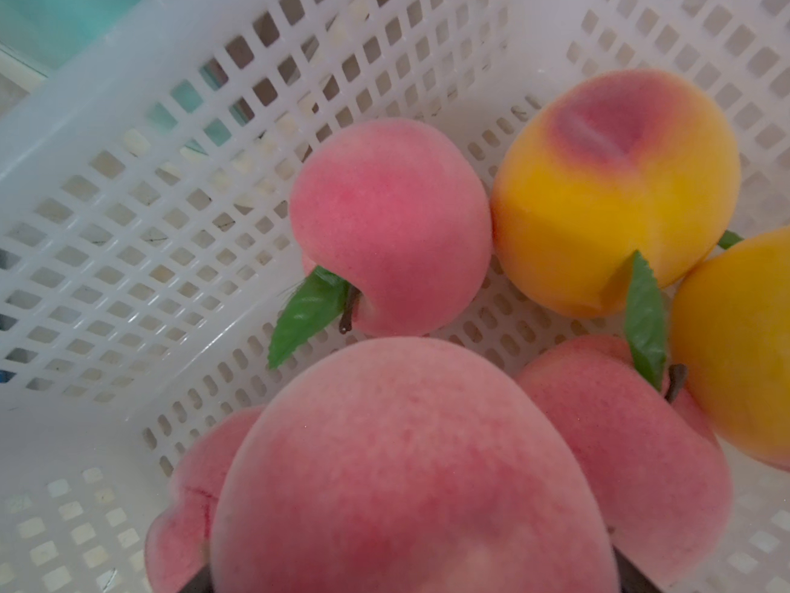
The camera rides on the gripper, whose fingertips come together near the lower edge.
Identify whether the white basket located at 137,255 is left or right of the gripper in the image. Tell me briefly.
Left, that's it.

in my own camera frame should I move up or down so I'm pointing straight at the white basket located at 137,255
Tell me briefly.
I'd say up.

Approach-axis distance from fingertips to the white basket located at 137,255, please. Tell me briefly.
I'd say 8.8 centimeters.

